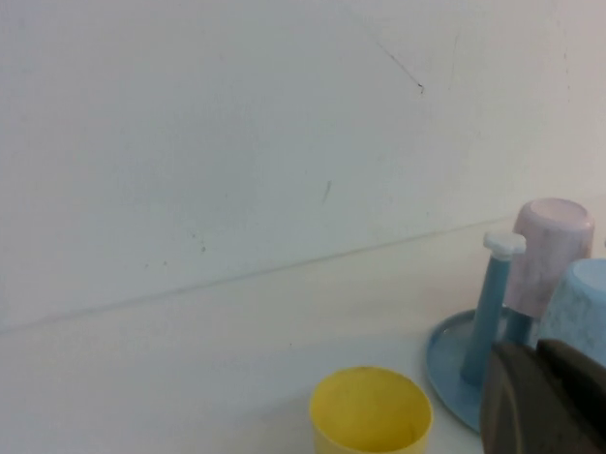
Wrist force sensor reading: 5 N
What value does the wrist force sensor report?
The wrist force sensor reports 5 N.
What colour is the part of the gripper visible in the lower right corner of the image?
Black or very dark
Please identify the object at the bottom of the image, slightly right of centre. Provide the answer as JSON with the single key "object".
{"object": "yellow cup"}
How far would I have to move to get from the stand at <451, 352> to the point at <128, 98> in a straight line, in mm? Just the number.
370
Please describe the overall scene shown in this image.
The image shows a pale tabletop in front of a plain white wall that bears a few small marks. A yellow cup stands near the bottom of the view, and to its right is a blue stand with an upright post, alongside a pink cup and a light blue cup. Part of a dark gripper is visible in the lower right corner.
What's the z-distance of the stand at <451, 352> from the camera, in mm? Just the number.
548
